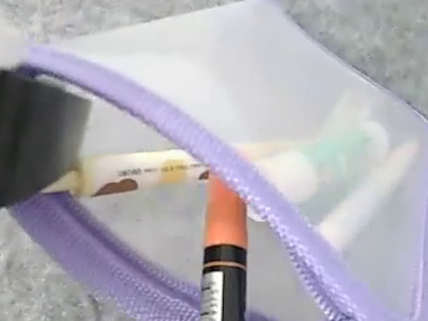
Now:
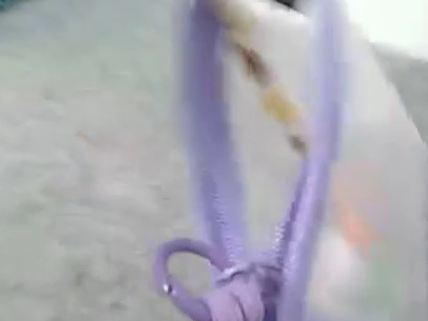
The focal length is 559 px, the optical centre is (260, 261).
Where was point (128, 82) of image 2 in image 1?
out of view
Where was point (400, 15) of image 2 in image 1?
out of view
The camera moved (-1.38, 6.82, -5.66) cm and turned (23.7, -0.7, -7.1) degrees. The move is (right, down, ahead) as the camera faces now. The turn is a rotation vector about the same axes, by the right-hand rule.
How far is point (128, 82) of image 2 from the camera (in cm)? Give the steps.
In image 1: out of view, so can't triangulate
Estimated depth ≈ 44.7 cm
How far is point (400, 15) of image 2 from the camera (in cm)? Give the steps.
In image 1: out of view, so can't triangulate
Estimated depth ≈ 47.5 cm
